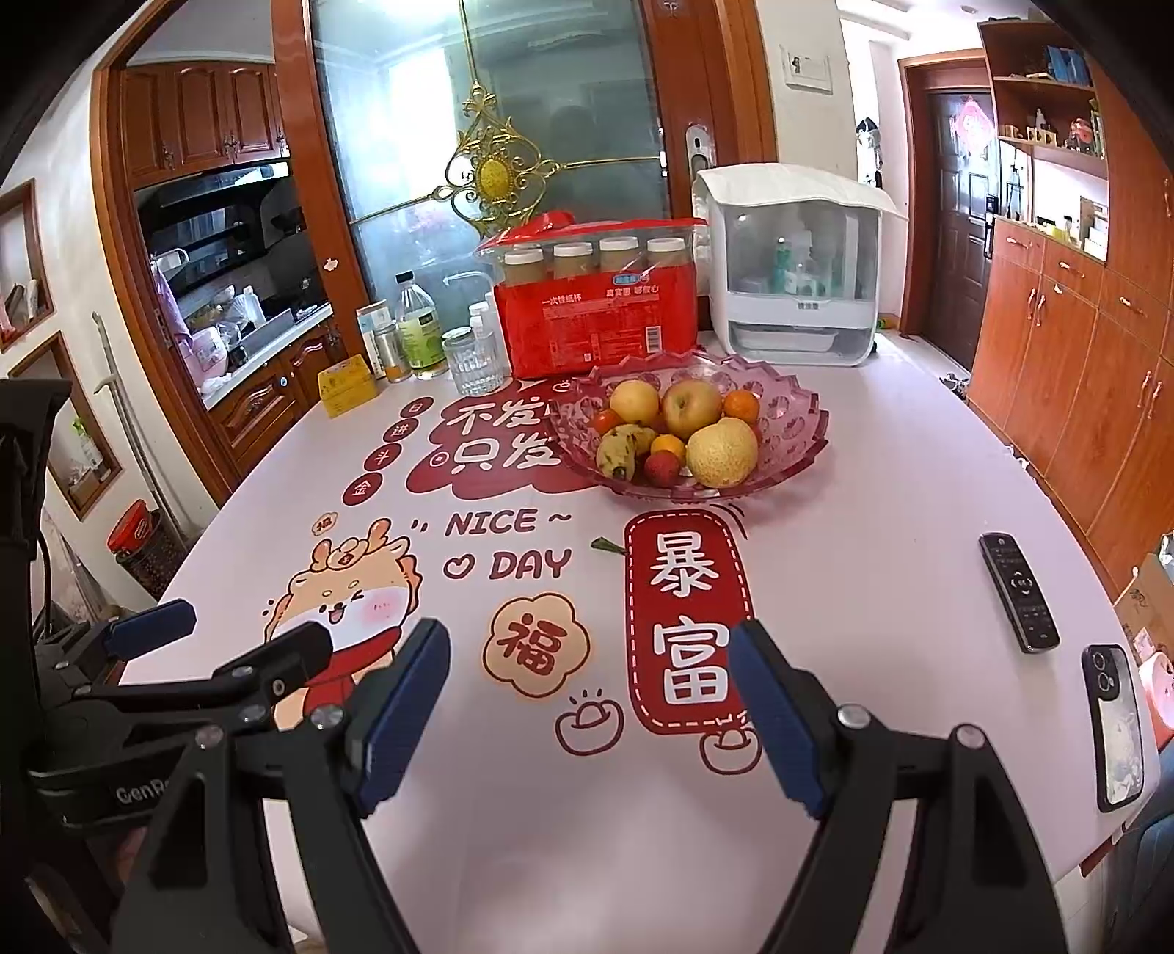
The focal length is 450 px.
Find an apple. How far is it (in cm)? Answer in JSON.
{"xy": [692, 406], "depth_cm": 43.9}
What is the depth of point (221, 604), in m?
0.388
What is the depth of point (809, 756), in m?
0.068
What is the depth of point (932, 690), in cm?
23.2
